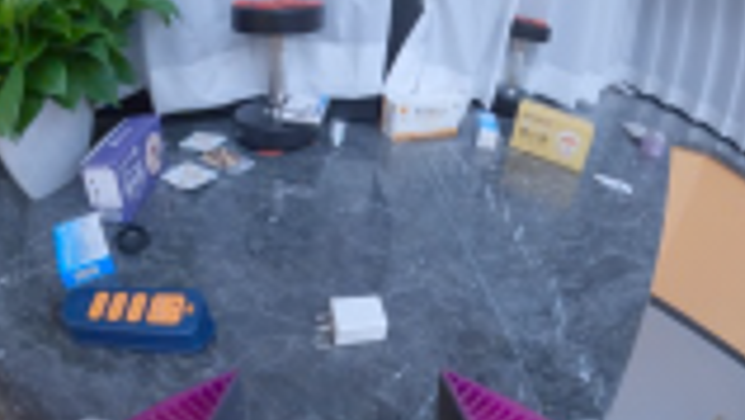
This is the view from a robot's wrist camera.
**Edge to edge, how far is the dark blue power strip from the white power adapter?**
around 12.0 centimeters

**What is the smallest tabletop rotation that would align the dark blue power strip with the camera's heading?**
around 75 degrees

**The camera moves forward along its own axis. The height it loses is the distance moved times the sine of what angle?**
around 34 degrees

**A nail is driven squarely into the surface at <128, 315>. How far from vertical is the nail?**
around 4 degrees

